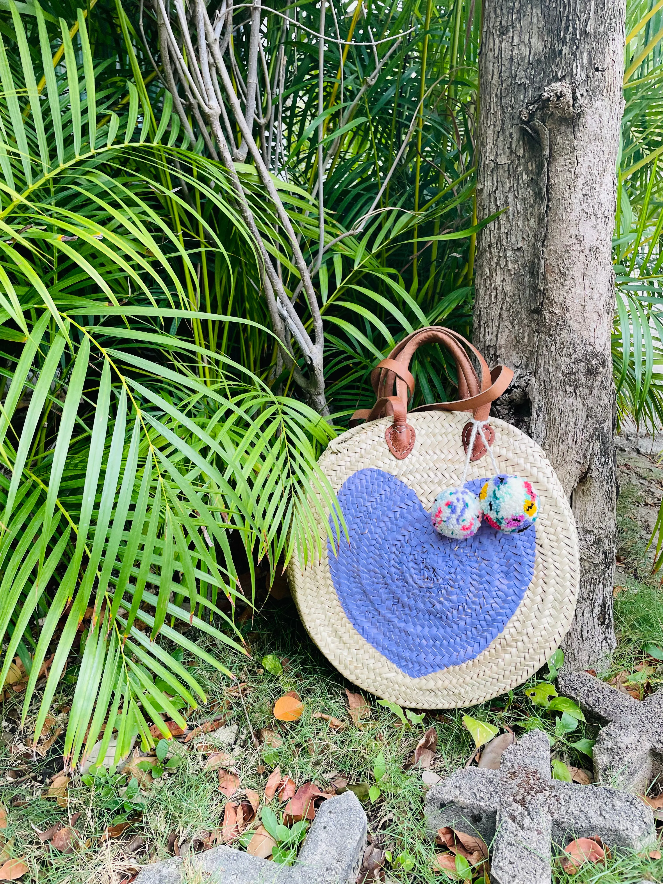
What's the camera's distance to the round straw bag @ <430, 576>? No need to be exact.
approx. 115 centimetres

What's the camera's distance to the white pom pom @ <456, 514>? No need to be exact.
approx. 109 centimetres

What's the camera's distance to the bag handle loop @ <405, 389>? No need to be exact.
approx. 118 centimetres

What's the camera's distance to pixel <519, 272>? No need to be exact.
approx. 121 centimetres

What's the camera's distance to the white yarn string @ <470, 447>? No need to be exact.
approx. 115 centimetres

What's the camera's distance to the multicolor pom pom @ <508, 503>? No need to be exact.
approx. 108 centimetres

